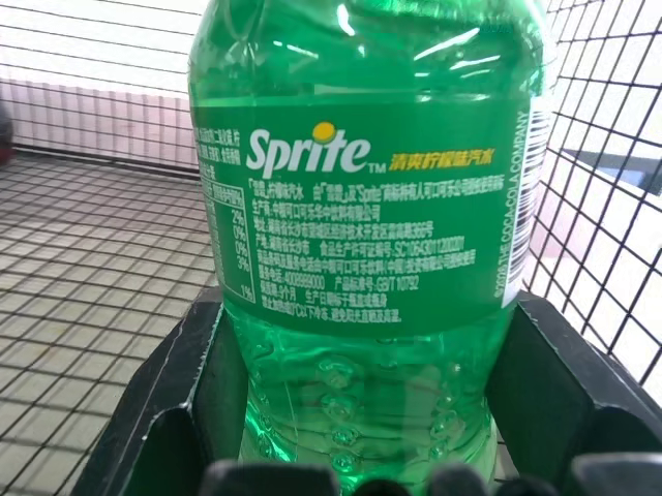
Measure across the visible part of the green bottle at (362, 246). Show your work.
True size ~ 5.3 cm
Edge pixels: (213, 246), (527, 246)
Apparent size = 527 - 213 = 314 px
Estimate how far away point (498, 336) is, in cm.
7.3
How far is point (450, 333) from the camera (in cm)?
6.6
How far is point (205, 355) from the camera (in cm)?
6.5
